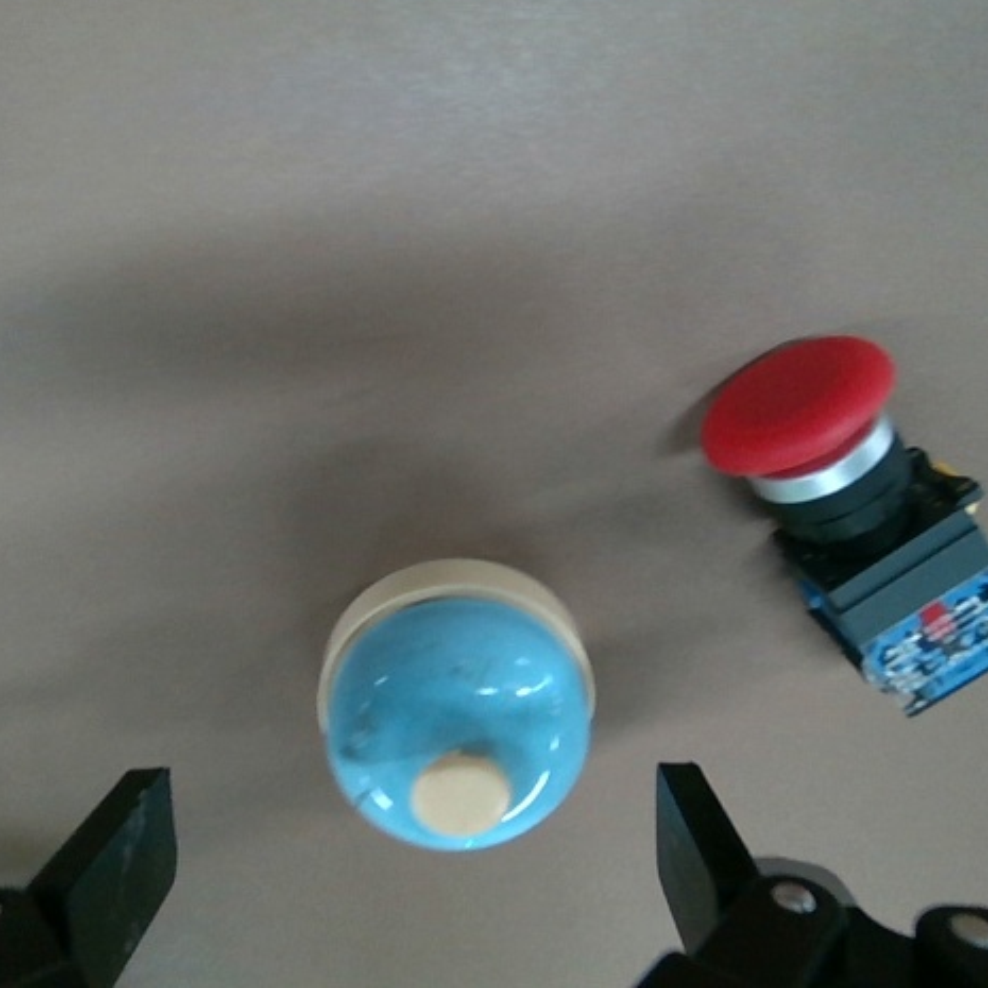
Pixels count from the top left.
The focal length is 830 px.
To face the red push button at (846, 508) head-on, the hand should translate 8 centimetres to the right and 6 centimetres up.
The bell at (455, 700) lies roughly 2 centimetres from the fingertips.
